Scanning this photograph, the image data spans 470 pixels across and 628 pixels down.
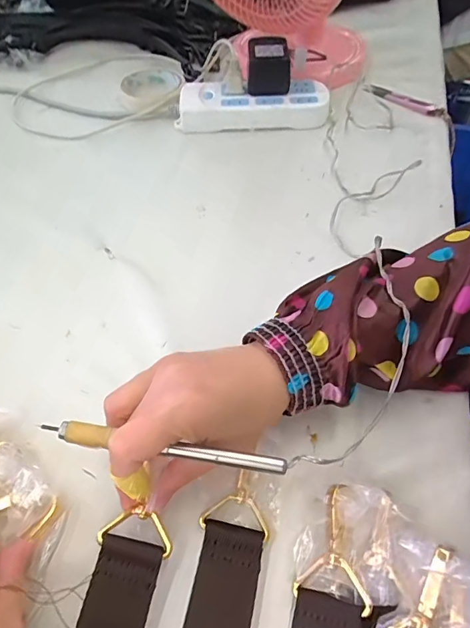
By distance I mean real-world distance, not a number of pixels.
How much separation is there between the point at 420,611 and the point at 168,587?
0.136 meters

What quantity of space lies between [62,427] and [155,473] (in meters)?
0.060

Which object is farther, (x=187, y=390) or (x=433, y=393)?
(x=433, y=393)

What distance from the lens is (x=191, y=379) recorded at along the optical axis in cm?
23.5

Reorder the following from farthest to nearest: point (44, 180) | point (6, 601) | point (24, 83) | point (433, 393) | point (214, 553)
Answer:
1. point (24, 83)
2. point (44, 180)
3. point (433, 393)
4. point (214, 553)
5. point (6, 601)

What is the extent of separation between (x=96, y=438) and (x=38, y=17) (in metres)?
0.736

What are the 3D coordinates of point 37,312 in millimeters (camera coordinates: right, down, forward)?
(-171, -1, 372)

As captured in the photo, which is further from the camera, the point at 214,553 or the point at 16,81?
the point at 16,81

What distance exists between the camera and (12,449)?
11.10 inches

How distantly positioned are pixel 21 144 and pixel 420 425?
0.531 meters

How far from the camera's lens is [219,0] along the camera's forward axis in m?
0.573

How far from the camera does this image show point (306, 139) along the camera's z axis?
51.3 cm

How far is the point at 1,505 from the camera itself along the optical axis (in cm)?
25.6

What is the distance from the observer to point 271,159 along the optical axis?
502 millimetres

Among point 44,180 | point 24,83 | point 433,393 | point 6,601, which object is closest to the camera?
point 6,601

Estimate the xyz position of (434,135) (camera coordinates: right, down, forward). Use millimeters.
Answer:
(234, -209, 507)

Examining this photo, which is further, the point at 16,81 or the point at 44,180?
the point at 16,81

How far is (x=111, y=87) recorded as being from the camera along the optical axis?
23.10 inches

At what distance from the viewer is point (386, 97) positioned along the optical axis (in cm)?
56.2

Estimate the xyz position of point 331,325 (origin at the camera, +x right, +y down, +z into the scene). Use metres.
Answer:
(0.060, 0.007, 0.267)

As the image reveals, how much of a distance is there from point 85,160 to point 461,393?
1.487 feet

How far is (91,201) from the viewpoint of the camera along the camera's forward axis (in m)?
0.466
